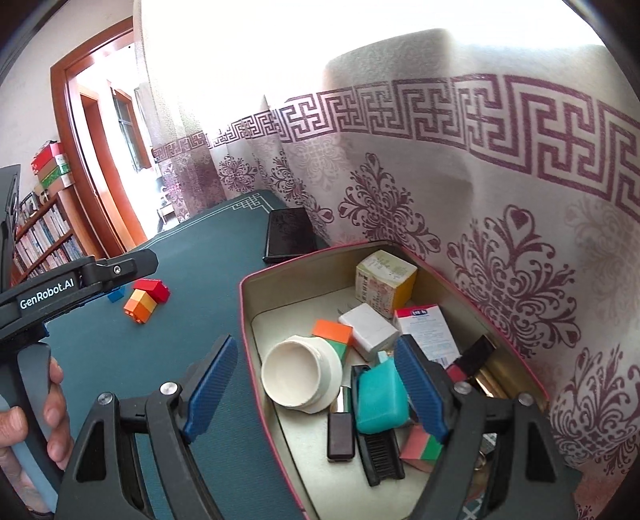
### Need depth of the point at x=181, y=463 from the camera. Reply in plain English.
4.1 cm, roughly.

### Estimate the distance that separates the point at x=191, y=326 and the point at x=265, y=335. Reply in plain English.
About 11.1 cm apart.

### The point at x=191, y=385 further away than the point at x=265, y=335?
No

